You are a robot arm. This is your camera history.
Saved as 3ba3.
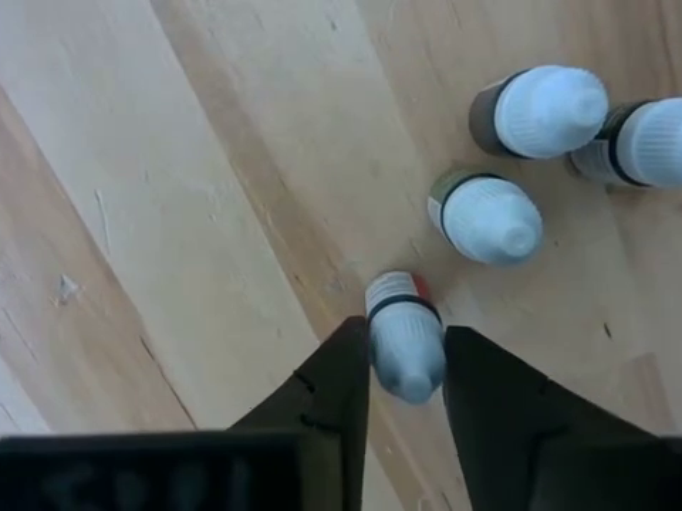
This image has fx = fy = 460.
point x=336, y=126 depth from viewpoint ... 120 millimetres
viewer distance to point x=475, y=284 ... 129 millimetres
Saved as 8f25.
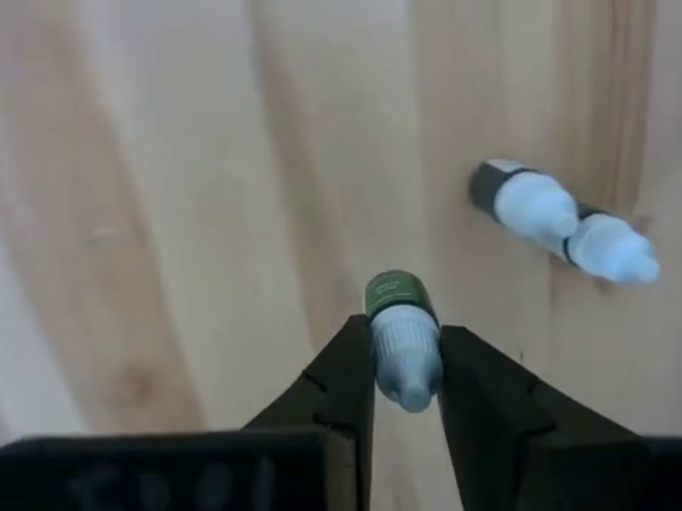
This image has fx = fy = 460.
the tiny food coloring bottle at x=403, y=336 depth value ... 97 millimetres
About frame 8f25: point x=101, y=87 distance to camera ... 134 millimetres
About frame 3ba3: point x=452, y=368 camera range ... 92 millimetres
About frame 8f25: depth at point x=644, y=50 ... 141 millimetres
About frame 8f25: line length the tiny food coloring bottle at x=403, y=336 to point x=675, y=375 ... 163 millimetres
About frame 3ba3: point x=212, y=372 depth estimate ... 139 millimetres
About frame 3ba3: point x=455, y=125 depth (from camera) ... 119 millimetres
